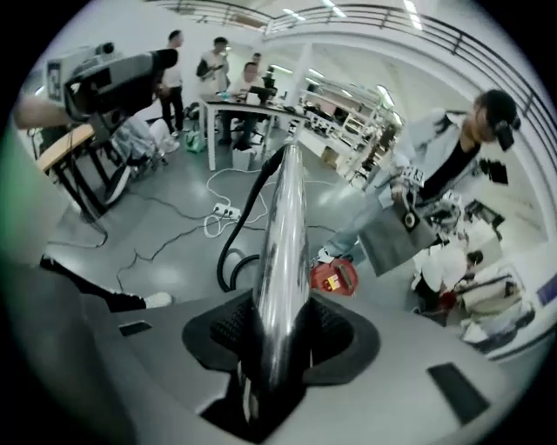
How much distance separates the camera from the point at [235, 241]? Roughly 1.0 m from the viewpoint.
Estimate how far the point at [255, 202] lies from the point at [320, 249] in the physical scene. Straight line: 0.8 m.
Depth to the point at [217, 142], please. Estimated at 1.8 m.
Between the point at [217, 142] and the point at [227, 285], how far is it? Close to 2.1 m.
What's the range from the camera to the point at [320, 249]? It's 1.2 m away.
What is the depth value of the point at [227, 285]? The point at [227, 285] sits about 0.8 m away.
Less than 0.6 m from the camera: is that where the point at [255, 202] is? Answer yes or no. No.
